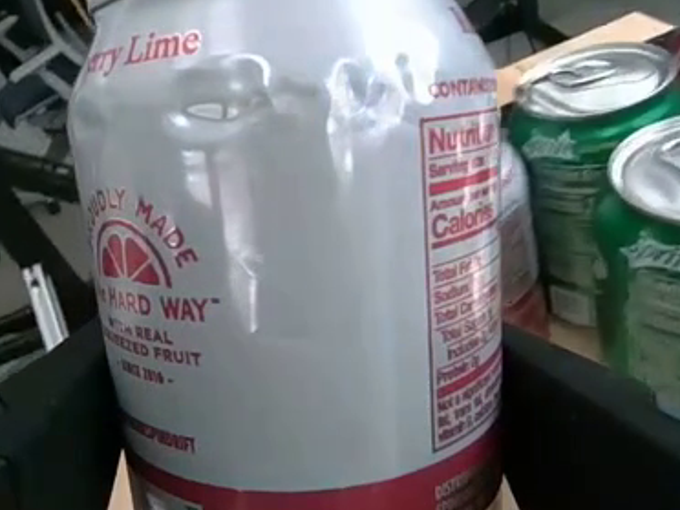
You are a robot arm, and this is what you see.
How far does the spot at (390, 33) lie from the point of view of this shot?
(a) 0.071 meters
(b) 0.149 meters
(a)
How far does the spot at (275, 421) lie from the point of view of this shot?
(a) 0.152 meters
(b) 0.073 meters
(b)
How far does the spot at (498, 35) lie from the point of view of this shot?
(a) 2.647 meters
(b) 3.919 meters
(a)
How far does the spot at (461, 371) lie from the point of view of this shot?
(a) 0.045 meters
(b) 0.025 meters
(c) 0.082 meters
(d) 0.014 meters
(c)
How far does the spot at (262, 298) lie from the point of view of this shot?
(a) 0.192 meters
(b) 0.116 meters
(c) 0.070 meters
(c)
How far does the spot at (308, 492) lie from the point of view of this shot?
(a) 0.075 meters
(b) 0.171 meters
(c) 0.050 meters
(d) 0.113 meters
(a)
